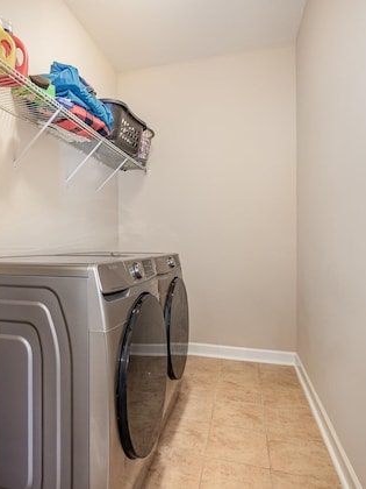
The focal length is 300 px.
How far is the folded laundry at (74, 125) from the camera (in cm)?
172.7
